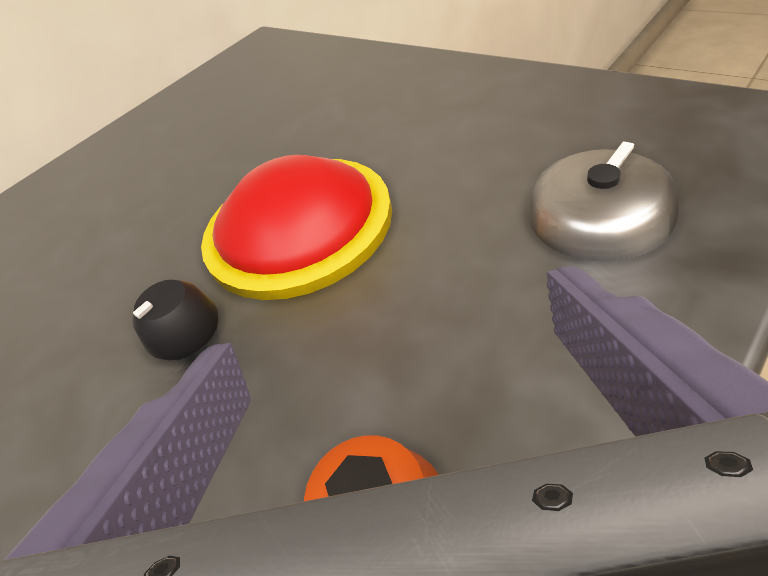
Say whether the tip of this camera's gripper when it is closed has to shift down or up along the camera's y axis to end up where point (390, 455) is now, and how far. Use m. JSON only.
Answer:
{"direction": "down", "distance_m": 0.059}

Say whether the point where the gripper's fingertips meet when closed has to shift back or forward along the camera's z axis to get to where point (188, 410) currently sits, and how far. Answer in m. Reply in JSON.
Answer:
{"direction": "back", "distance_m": 0.041}

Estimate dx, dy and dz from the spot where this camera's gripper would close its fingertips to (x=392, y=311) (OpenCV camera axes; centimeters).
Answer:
(0.3, -0.2, 16.3)

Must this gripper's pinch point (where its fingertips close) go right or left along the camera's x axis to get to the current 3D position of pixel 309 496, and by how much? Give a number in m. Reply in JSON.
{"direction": "left", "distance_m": 0.037}

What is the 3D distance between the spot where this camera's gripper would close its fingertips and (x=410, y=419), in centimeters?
12.2

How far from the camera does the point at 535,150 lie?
42.9 cm

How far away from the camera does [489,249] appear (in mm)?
366

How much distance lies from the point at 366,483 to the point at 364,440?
0.024 metres

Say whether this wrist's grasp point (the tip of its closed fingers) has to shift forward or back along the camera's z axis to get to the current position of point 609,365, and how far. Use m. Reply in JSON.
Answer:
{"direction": "back", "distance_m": 0.056}

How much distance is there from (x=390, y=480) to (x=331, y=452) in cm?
3.6

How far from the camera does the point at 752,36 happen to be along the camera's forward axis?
6.854ft

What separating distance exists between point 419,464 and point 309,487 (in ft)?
0.170

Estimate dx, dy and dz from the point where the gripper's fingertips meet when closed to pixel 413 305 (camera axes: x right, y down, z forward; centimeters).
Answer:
(1.6, -0.6, 16.3)

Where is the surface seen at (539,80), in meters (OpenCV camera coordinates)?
(0.147, -0.196, 0.499)

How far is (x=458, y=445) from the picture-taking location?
277mm

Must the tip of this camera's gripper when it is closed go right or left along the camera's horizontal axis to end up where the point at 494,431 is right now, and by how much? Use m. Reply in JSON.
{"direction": "right", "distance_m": 0.055}

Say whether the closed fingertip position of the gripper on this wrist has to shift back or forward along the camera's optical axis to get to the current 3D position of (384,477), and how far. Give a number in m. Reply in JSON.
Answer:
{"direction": "forward", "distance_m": 0.047}

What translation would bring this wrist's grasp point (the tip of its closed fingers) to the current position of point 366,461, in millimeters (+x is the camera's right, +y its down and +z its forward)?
(-11, 61, 54)

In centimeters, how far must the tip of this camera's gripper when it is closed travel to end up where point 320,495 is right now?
9.5

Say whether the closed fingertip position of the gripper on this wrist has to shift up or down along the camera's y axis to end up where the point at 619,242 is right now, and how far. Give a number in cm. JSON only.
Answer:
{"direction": "up", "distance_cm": 4.6}
